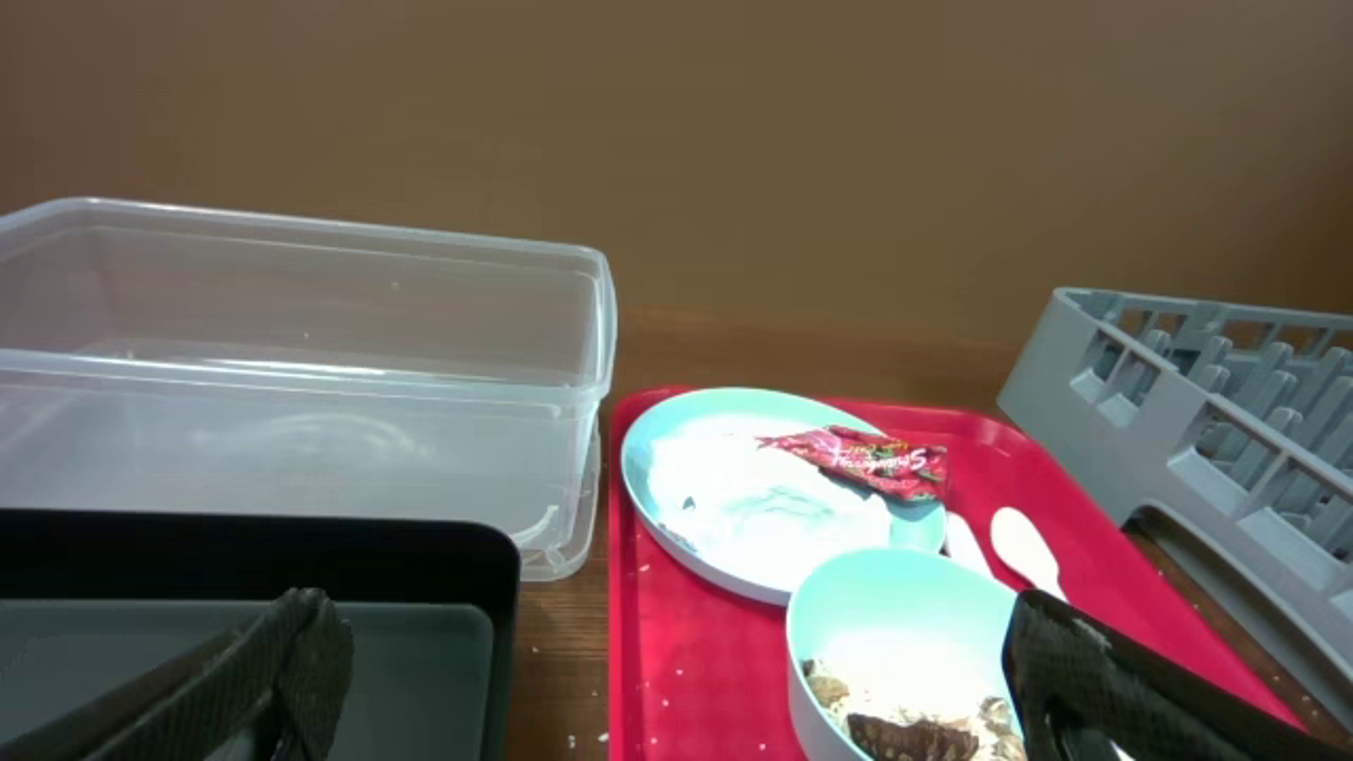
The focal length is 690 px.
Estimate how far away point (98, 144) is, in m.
0.513
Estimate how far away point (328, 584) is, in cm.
29.4
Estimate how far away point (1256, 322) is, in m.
0.559
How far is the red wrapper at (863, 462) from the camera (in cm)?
40.5
